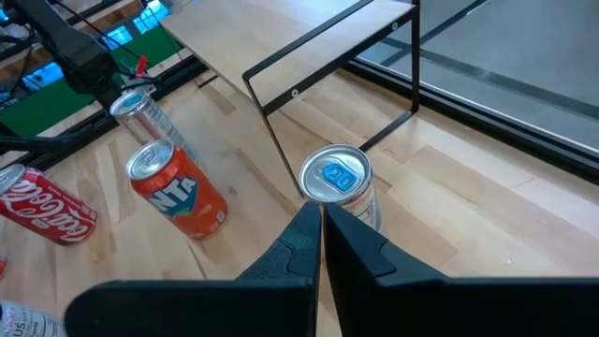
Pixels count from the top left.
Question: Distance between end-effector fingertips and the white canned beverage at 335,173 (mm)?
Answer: 106 millimetres

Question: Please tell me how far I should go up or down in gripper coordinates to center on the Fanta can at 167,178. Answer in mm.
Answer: 63 millimetres down

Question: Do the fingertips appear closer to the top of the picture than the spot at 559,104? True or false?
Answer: false

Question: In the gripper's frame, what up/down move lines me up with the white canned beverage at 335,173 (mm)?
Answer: 24 millimetres down

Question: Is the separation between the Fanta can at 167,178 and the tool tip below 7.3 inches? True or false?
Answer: false

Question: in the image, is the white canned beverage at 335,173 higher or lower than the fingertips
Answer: higher

